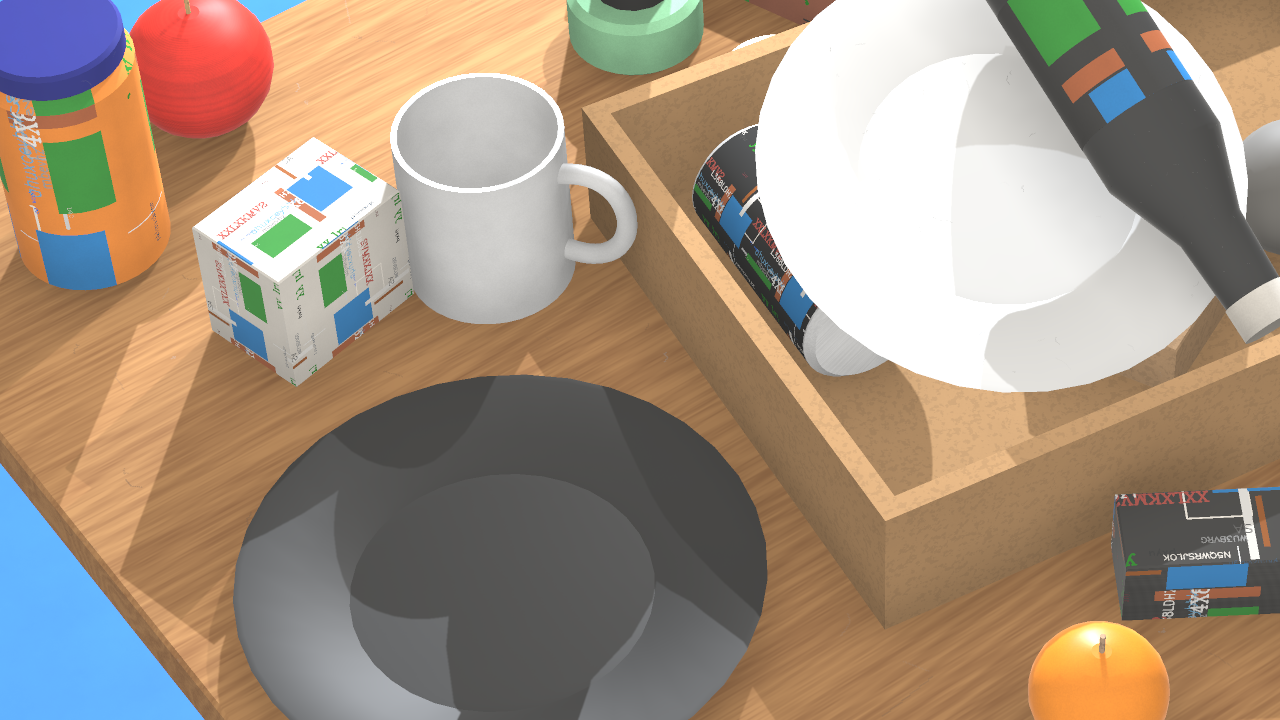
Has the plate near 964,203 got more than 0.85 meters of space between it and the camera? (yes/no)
yes

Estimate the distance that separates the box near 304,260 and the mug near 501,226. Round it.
0.1 meters

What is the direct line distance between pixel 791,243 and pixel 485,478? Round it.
0.2 meters

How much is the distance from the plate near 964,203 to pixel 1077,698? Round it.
0.3 meters

